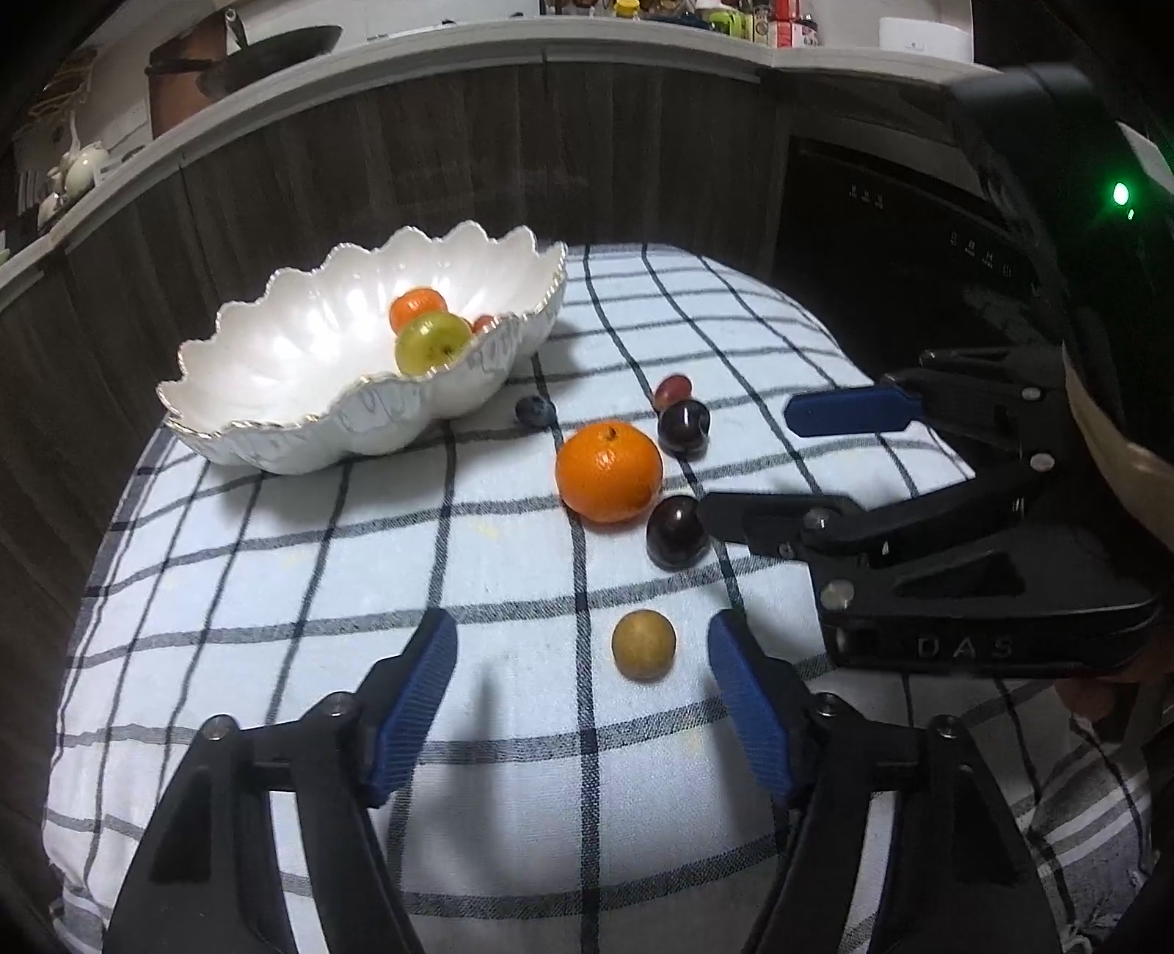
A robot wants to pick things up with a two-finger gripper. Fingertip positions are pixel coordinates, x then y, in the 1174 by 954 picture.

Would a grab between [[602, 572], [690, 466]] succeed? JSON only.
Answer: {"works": false, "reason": "slips"}

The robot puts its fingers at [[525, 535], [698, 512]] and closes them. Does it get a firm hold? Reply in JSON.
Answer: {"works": false, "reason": "slips"}

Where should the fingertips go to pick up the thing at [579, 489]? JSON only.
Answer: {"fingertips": [[534, 492], [678, 476]]}

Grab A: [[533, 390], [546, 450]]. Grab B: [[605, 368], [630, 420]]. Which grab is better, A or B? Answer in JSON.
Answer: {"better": "A", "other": "misses"}

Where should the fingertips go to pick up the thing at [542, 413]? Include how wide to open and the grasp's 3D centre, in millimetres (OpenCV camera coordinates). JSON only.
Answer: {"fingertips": [[478, 419], [598, 419]], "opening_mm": 66, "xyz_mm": [-25, -44, 241]}

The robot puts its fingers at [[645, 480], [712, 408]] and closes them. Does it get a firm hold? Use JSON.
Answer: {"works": false, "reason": "blocked"}

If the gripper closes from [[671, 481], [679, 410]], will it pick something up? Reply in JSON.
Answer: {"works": false, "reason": "blocked"}

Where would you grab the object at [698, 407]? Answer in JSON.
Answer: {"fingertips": [[635, 432], [727, 446]]}

